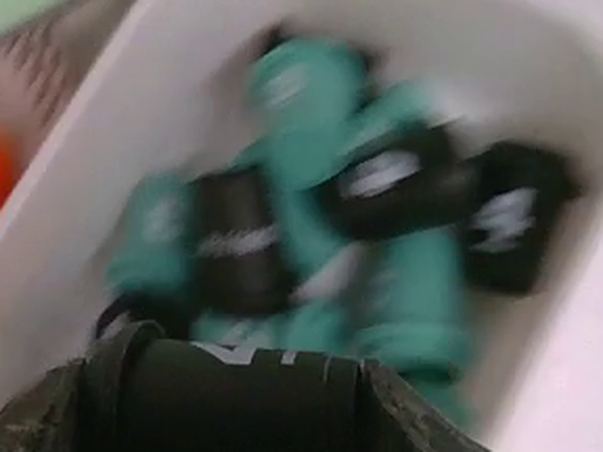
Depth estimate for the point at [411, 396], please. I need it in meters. 0.121
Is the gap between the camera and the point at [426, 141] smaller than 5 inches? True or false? False.
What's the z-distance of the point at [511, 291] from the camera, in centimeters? 26.8
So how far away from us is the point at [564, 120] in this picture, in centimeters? 26.3
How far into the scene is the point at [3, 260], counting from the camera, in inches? 10.0
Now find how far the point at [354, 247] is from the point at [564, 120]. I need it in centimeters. 7.4
